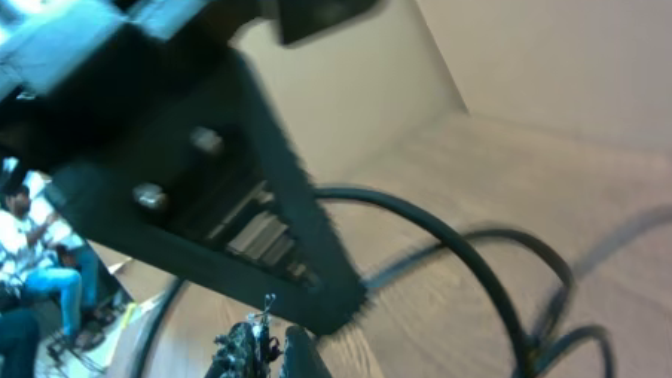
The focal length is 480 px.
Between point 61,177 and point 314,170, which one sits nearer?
point 61,177

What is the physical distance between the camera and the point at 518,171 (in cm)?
68.0

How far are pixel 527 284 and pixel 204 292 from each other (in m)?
0.583

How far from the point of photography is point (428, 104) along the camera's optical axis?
1.009 metres

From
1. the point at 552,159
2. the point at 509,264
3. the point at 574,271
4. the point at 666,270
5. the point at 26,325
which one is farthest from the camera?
the point at 26,325

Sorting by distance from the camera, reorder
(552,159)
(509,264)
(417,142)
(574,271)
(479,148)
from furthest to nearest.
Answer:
(417,142)
(479,148)
(552,159)
(509,264)
(574,271)

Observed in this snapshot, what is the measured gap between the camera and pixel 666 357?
36.8 cm

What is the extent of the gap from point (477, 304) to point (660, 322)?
0.151 meters

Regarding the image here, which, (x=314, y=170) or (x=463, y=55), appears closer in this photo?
(x=463, y=55)

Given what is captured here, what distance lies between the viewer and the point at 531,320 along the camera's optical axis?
1.489 feet

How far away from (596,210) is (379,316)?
0.255m

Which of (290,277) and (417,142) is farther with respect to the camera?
(417,142)

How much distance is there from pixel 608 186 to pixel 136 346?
742mm

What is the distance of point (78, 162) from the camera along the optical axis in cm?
12.2

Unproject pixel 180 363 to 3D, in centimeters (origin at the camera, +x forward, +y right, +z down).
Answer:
(69.7, -22.9, 25.7)

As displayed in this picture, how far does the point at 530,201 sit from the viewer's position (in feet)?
1.997

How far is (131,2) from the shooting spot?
4.40 inches

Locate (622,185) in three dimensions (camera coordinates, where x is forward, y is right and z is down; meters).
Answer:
(0.551, 0.303, -0.005)

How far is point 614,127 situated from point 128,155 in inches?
24.12

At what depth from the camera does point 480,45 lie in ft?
2.521

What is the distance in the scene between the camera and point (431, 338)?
496 millimetres

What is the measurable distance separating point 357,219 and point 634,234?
0.411m

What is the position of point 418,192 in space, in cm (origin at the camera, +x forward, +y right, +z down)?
(78.1, 12.7, 0.5)
